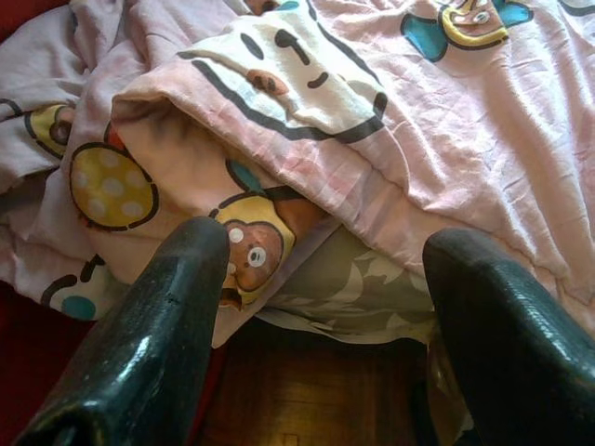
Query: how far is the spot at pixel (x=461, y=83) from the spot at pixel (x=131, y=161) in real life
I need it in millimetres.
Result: approx. 298 millimetres
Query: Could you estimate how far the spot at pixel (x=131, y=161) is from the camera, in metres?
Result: approx. 0.276 metres
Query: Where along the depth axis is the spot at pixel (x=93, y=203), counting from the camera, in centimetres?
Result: approx. 28.2 centimetres
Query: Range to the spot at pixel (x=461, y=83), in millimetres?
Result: approx. 349 millimetres
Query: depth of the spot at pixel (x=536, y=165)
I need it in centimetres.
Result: approx. 30.9 centimetres
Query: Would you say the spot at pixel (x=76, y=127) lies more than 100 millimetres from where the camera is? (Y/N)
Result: Y
